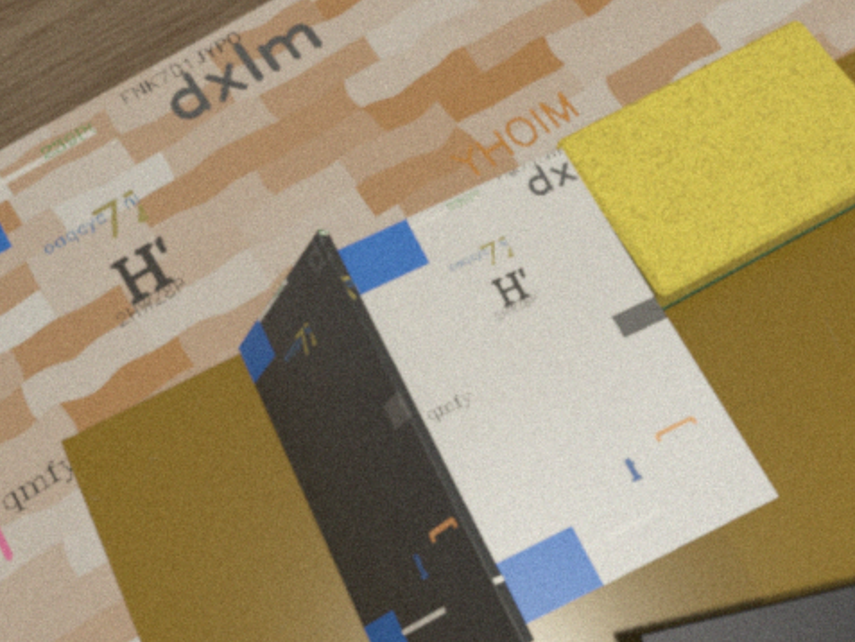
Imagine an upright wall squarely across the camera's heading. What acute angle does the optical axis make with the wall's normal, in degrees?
70°
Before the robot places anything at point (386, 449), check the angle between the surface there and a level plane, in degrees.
57°
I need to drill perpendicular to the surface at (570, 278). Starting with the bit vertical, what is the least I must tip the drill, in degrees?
0°
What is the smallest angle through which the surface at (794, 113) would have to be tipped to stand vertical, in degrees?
90°
